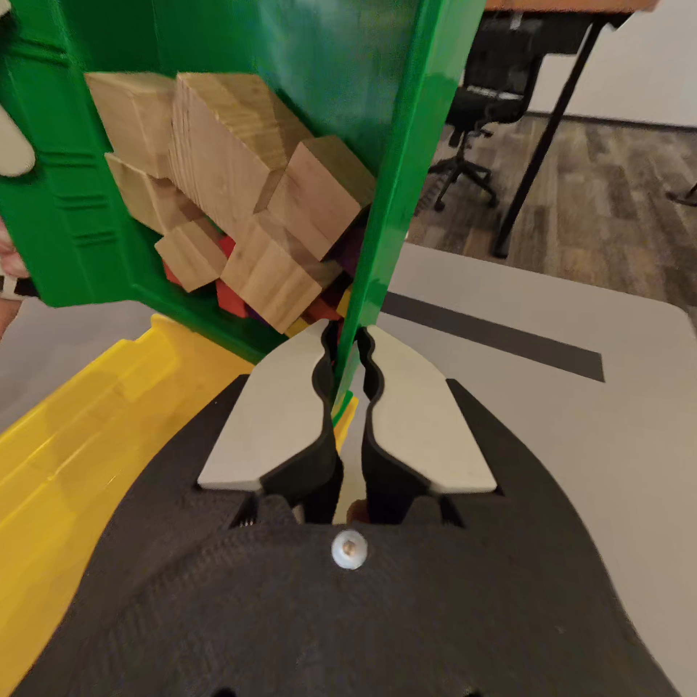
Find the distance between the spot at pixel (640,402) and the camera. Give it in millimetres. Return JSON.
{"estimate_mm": 331}
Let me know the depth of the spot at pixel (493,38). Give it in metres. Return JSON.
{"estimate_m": 1.063}
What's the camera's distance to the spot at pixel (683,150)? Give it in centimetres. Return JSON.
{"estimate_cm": 269.4}
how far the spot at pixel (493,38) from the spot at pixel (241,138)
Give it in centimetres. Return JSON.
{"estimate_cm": 151.1}
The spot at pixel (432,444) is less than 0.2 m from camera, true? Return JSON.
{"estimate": true}
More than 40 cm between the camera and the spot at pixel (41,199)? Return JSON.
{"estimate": false}
